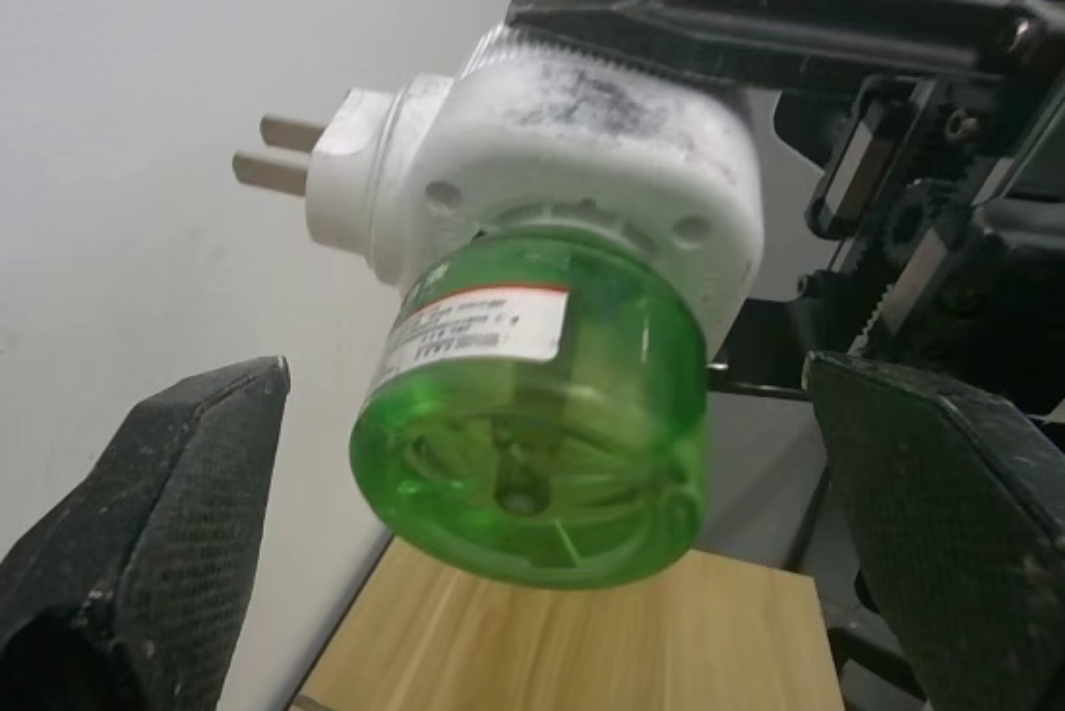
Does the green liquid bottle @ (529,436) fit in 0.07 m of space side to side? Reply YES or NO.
YES.

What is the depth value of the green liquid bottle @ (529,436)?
3 in.

